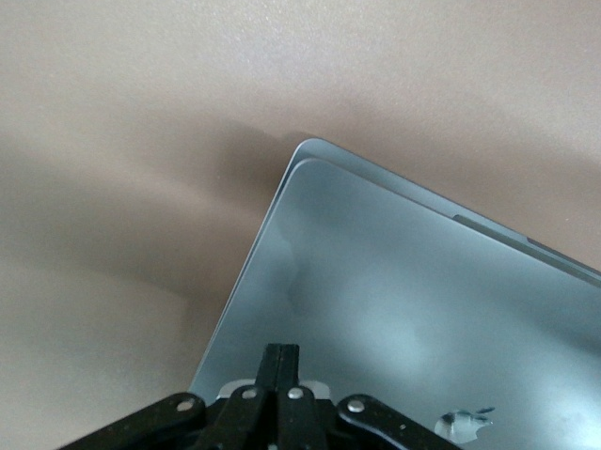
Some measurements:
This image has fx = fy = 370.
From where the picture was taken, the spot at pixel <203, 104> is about 16.5 centimeters away.
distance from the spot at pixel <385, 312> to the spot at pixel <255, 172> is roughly 10.3 centimeters
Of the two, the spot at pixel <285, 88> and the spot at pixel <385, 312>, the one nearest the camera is the spot at pixel <285, 88>.
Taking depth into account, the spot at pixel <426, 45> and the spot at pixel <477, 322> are 14.7 centimeters apart.
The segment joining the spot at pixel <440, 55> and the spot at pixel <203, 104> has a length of 10.7 centimeters.
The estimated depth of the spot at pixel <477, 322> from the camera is 20.2 centimeters.
